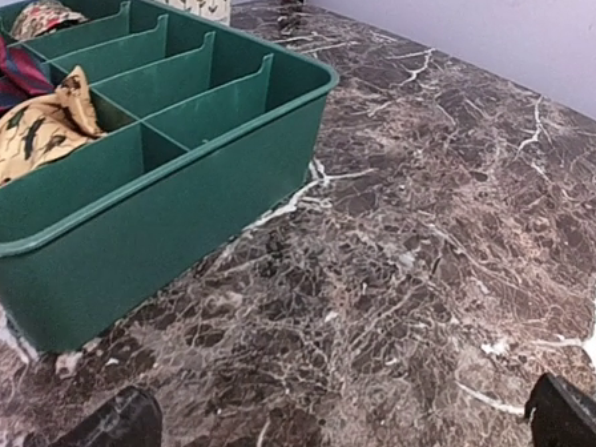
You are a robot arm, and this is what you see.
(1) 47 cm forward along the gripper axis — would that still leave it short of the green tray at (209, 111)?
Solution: no
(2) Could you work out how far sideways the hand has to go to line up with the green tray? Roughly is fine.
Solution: 8 cm left
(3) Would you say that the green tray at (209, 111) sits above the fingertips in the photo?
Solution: yes
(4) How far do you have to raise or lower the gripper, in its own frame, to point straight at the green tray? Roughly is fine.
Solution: 1 cm up
